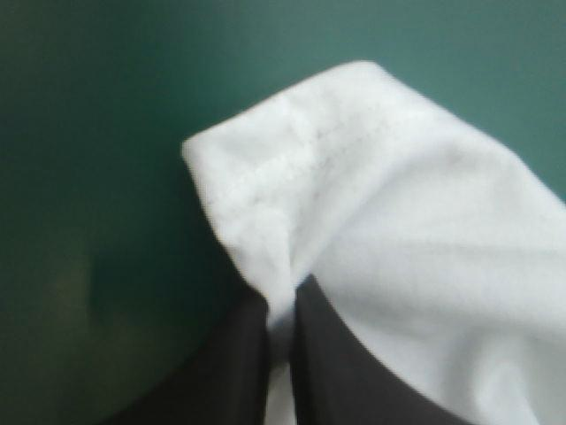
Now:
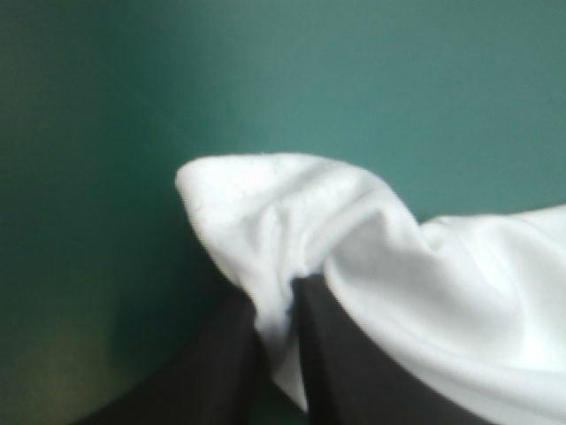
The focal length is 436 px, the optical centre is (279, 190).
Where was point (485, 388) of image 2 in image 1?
out of view
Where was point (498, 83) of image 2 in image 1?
out of view
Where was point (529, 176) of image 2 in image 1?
out of view
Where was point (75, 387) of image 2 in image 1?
out of view
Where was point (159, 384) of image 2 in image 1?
on the gripper
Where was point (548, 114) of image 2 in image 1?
out of view
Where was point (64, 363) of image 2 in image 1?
out of view
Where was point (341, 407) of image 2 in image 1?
on the gripper
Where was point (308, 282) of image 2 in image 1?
on the gripper
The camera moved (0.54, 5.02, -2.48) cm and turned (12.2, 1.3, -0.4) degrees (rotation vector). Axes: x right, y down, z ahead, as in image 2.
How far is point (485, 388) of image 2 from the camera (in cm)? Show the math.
Match in image 1: out of view, so can't triangulate
Depth ≈ 13.2 cm
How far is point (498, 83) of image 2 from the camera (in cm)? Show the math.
Match in image 1: out of view, so can't triangulate
Depth ≈ 15.0 cm
